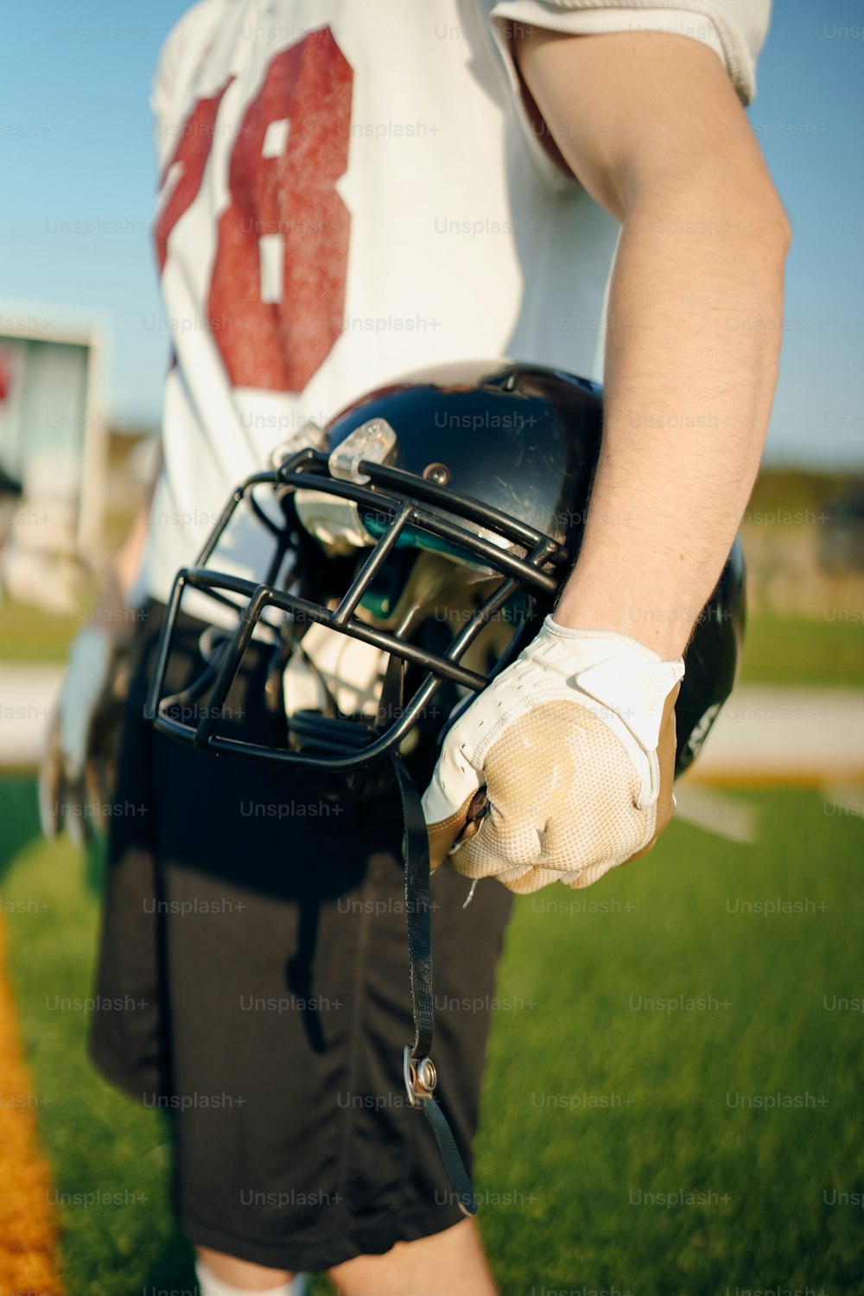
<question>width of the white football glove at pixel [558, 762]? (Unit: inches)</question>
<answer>4.1 in</answer>
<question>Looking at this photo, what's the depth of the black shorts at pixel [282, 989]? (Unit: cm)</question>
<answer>83.0 cm</answer>
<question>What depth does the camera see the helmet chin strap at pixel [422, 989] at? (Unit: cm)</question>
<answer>69.8 cm</answer>
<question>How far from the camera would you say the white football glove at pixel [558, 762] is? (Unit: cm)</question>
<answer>63.6 cm</answer>
